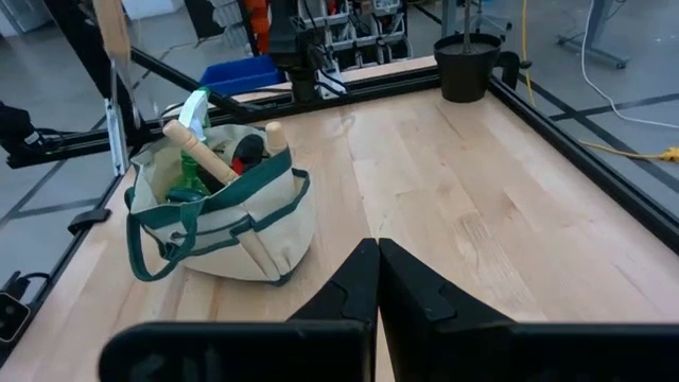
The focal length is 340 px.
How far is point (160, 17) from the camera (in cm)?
510.8
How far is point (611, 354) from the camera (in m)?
0.035
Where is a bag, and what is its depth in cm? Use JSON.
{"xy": [237, 235], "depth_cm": 32.0}
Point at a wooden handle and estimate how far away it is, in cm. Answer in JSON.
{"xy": [277, 142], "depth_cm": 32.8}
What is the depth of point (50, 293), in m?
0.439
